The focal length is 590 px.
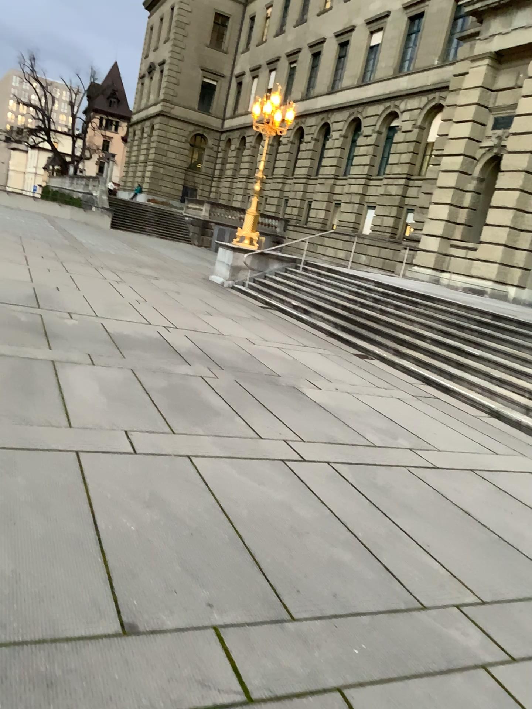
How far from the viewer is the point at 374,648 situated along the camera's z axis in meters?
2.50

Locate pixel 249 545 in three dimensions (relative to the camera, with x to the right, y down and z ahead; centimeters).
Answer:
(-8, 104, 308)

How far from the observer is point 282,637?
243cm

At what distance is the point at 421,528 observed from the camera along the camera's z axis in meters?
3.78

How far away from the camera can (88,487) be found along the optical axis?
3.30 metres

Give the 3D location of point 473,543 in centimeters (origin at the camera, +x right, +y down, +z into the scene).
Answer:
(134, 126, 377)

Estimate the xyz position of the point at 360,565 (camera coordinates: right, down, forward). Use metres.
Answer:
(0.51, 1.17, 3.15)

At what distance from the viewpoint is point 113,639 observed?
2205mm

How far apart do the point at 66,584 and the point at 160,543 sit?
1.82ft

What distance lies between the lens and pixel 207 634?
2.35 meters

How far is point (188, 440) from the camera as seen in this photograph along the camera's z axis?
4.38m

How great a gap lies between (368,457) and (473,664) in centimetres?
244

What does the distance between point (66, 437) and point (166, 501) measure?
0.96 meters

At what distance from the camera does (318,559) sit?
122 inches

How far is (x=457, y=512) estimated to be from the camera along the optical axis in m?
4.20

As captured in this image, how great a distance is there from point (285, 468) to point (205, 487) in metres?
0.82

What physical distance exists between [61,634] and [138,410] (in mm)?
2629
